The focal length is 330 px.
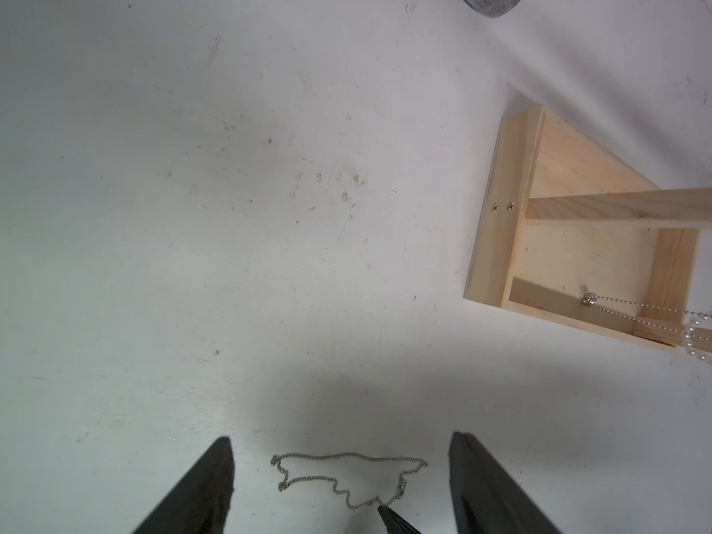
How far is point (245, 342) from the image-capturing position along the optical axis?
206 millimetres

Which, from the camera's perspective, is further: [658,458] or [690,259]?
[658,458]

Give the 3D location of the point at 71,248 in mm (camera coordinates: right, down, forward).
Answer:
(-144, -9, 163)

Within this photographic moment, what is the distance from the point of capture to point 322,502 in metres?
0.238

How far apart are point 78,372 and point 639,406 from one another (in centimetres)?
58.8

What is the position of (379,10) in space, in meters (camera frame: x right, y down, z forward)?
(0.016, -0.168, 0.230)

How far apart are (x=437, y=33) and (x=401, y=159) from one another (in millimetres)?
97

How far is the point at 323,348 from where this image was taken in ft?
0.753

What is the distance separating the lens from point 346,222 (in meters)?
0.230

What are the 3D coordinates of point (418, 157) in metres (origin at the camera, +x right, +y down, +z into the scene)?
(0.048, -0.079, 0.253)

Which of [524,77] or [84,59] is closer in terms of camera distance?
[84,59]

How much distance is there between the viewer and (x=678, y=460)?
1.645 feet

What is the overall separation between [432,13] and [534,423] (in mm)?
363

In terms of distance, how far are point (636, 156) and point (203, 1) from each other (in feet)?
1.513

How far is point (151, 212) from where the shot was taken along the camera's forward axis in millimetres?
178

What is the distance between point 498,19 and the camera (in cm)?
27.9

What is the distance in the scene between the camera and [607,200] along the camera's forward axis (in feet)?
0.693

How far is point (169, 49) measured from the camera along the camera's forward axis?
17.6 cm

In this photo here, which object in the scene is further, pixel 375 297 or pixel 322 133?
pixel 375 297

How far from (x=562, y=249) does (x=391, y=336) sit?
0.209 m

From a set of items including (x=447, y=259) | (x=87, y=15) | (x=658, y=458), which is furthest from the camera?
(x=658, y=458)

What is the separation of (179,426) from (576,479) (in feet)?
1.398

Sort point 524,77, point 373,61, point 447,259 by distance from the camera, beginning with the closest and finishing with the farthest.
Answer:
point 373,61 < point 447,259 < point 524,77
